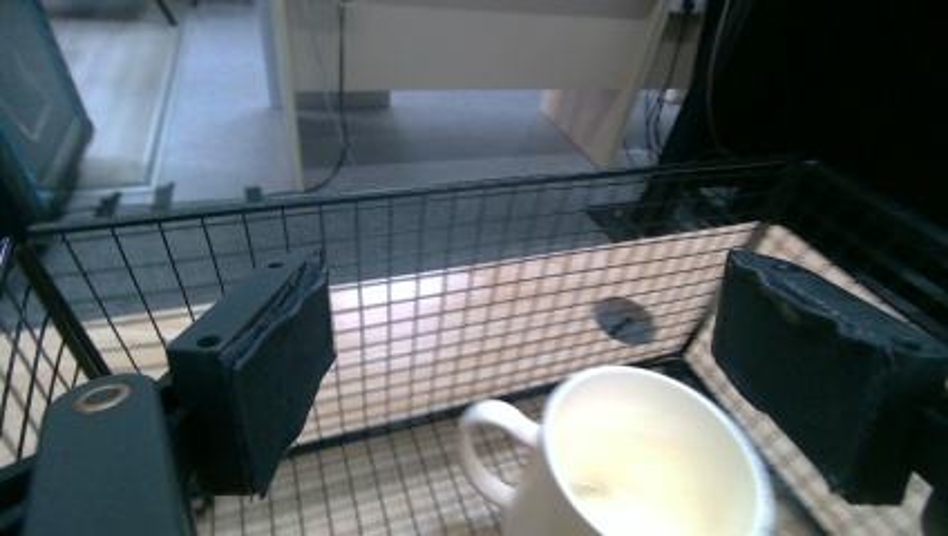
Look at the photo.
1. Grasp planning: width of the small dark disc? Write numbers in words.
Forty-six millimetres.
